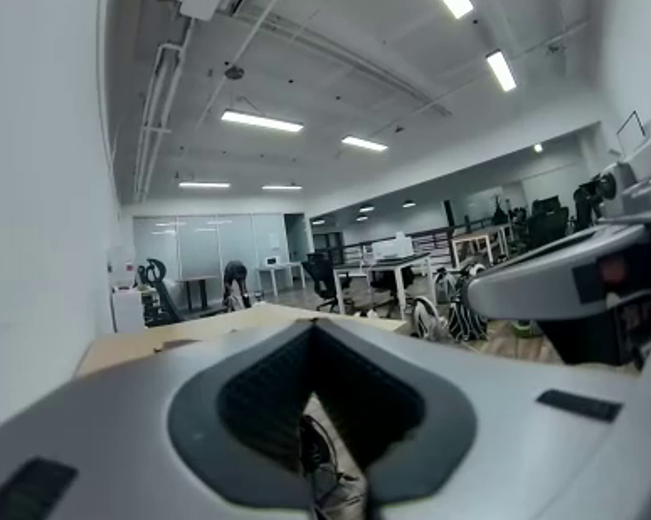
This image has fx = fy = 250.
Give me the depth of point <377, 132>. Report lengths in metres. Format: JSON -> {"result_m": 5.21}
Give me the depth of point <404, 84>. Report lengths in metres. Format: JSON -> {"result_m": 3.13}
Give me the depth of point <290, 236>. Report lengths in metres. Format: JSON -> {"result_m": 5.68}
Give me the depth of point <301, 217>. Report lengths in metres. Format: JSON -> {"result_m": 5.51}
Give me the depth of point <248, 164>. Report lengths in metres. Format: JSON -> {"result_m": 5.41}
